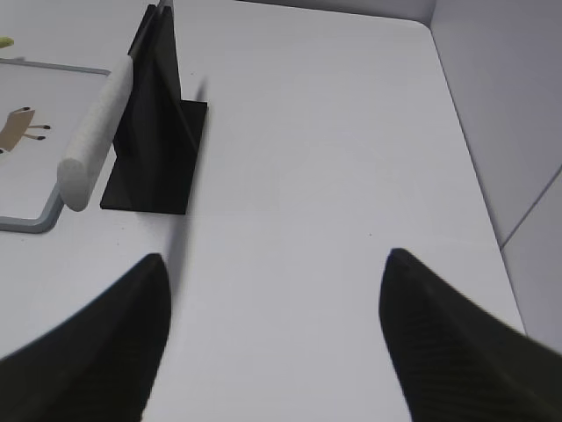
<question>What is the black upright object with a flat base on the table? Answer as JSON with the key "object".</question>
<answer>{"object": "stand"}</answer>
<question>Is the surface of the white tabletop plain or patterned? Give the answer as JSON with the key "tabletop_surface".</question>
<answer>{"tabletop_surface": "plain"}</answer>
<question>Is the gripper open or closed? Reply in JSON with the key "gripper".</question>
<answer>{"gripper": "open"}</answer>
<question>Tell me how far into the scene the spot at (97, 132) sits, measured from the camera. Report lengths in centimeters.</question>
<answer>That's 26.7 cm.</answer>
